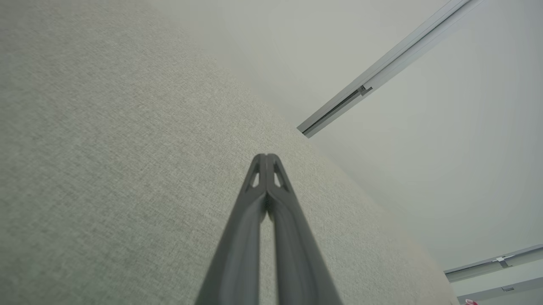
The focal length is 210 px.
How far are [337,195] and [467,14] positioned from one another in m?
0.577

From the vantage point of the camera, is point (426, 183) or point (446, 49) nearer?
point (446, 49)

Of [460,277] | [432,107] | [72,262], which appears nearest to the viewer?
[72,262]

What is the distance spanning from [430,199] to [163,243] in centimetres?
96.0

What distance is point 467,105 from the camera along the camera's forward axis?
1.955 feet

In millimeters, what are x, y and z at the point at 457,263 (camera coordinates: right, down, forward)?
(885, 554, 935)

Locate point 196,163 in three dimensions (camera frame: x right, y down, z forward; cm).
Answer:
(-7.1, 1.7, 19.8)

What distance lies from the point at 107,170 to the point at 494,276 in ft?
4.806

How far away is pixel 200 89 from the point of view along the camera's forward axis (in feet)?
0.900

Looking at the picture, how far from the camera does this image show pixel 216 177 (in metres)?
0.204

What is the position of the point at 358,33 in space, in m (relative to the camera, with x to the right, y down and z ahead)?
(0.237, -0.307, 0.556)

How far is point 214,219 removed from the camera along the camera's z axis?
0.177 m

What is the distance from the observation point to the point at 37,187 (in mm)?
115

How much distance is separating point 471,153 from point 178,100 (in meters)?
0.886

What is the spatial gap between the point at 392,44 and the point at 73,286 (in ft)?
2.361

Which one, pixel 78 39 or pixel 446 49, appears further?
pixel 446 49

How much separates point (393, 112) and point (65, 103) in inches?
29.38

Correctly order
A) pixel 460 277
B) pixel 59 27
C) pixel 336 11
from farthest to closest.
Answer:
pixel 460 277 → pixel 336 11 → pixel 59 27

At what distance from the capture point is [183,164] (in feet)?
0.617

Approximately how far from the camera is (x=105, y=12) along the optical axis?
0.823 feet

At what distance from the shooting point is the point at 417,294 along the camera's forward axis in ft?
1.100

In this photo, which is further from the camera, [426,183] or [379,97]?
[426,183]

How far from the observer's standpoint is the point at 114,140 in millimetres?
161
